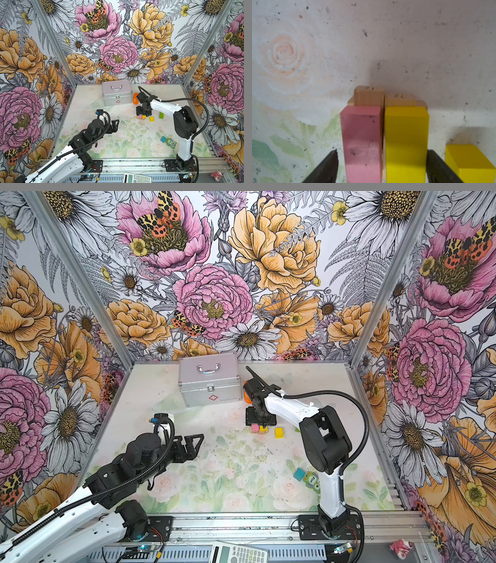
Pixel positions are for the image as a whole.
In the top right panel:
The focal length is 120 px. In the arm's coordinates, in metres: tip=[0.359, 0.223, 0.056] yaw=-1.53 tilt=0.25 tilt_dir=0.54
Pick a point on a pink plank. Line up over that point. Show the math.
Pink plank: pixel (361, 142)
Going straight down, the gripper lands at: (380, 157)
Error right in the image ≈ -0.013 m
Error up in the image ≈ 0.013 m
Image right, in the arm's axes = (cos(yaw), sin(yaw)) = (cos(-1.53), sin(-1.53)) = (0.041, -0.999)
Image up, in the arm's axes = (-sin(yaw), cos(yaw)) = (0.999, 0.041)
Move = error right × image right + error up × image up = -0.013 × (0.041, -0.999) + 0.013 × (0.999, 0.041) = (0.012, 0.014) m
Target = tip + move = (0.359, 0.223) + (0.012, 0.014) = (0.371, 0.237) m
Length of the move = √(0.012² + 0.014²) = 0.018 m
Lined up before the move (within 0.02 m)? 0.018 < 0.02, so yes
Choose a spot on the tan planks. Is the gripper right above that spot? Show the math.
Tan planks: pixel (369, 95)
Going straight down, the gripper lands at: (380, 157)
Error right in the image ≈ -0.010 m
Error up in the image ≈ 0.041 m
Image right, in the arm's axes = (cos(yaw), sin(yaw)) = (cos(-1.53), sin(-1.53)) = (0.041, -0.999)
Image up, in the arm's axes = (-sin(yaw), cos(yaw)) = (0.999, 0.041)
Move = error right × image right + error up × image up = -0.010 × (0.041, -0.999) + 0.041 × (0.999, 0.041) = (0.041, 0.012) m
Target = tip + move = (0.359, 0.223) + (0.041, 0.012) = (0.400, 0.235) m
Length of the move = √(0.041² + 0.012²) = 0.043 m
Lined up (within 0.02 m)? 0.043 ≥ 0.02, so no
